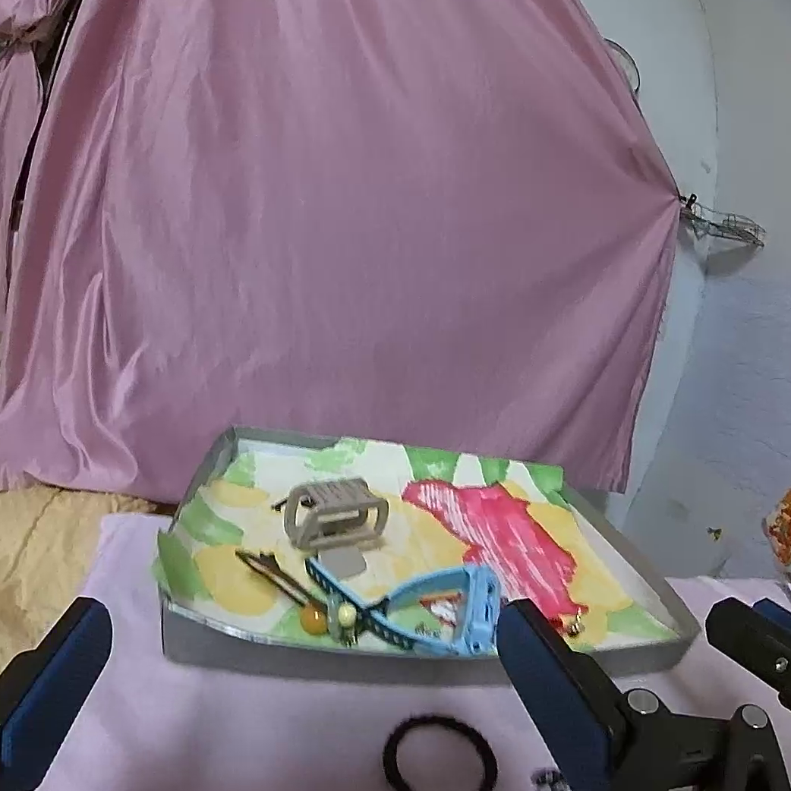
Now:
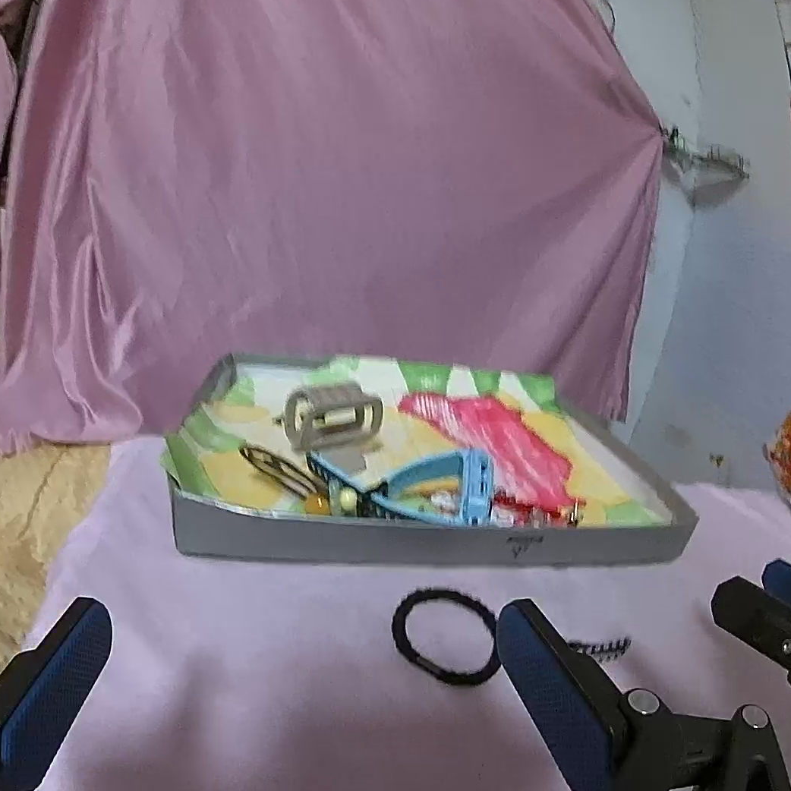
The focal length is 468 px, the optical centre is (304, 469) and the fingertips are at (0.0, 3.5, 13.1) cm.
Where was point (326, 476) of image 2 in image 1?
[324, 585]
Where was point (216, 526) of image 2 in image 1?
[206, 641]
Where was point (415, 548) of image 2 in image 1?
[412, 673]
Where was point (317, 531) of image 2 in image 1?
[311, 656]
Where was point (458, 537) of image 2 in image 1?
[458, 664]
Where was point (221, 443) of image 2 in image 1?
[216, 533]
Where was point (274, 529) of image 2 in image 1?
[266, 651]
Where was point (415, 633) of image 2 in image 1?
[406, 764]
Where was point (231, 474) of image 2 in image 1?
[225, 575]
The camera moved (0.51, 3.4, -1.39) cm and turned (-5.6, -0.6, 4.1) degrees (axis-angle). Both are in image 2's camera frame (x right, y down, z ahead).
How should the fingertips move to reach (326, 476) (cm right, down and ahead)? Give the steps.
In image 1: (324, 585)
Lens distortion: small
With the camera's turn undone = (324, 585) rotated by (5.6, 0.6, -4.1) degrees = (335, 536)
Shift in y = 536 - 476 = 60 px
Pixels from centre = 536 - 469 = 67 px
Depth = (focal length * move down - pixels from centre * move ahead) / shift = (468 * 3.4 - 67 * (-1.39)) / 60 = (1591.2 - (-93.13)) / 60 = 1684.33 / 60 = 28.1 cm
Right of the camera = (x - centre x) * depth / focal length = (326 - 304) * 28.1 / 468 = 1.3 cm
Down from the camera = (y - centre y) * depth / focal length = (476 - 469) * 28.1 / 468 = 0.4 cm
Offset = (right, down, depth) - fingertips = (1.3, 0.4, 28.1) - (0.0, 3.5, 13.1) = (1.3, -3.1, 15.0) cm
Between the fingers? no
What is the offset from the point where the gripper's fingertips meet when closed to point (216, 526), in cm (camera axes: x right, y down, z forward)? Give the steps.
In image 1: (206, 641)
Lens distortion: too large to triangulate
Depth ≈ 22.0 cm
Right of the camera = (x - centre x) * depth / focal length = (216 - 304) * 22.0 / 468 = -4.1 cm
Down from the camera = (y - centre y) * depth / focal length = (526 - 469) * 22.0 / 468 = 2.7 cm
Offset = (right, down, depth) - fingertips = (-4.1, 2.7, 22.0) - (0.0, 3.5, 13.1) = (-4.1, -0.8, 8.9) cm
Between the fingers? no
